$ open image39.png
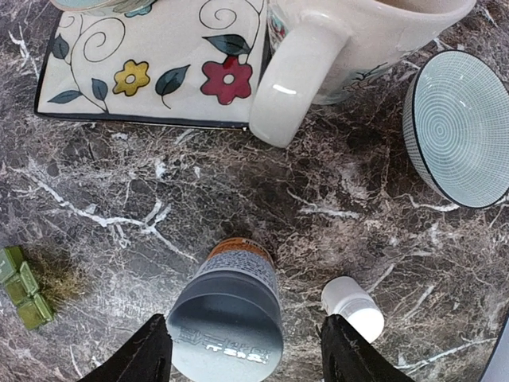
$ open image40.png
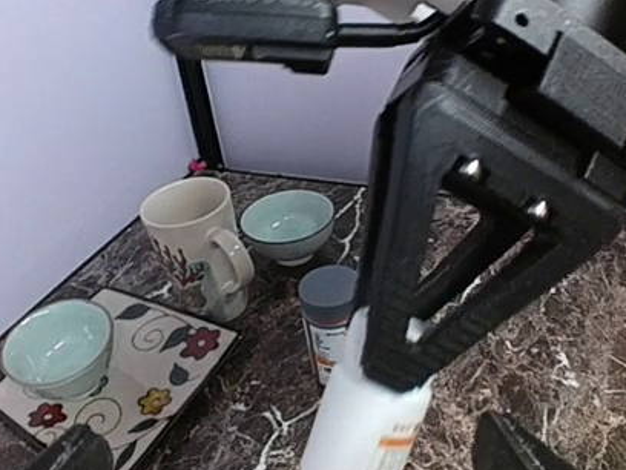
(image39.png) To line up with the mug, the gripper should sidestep right.
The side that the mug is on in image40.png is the left.
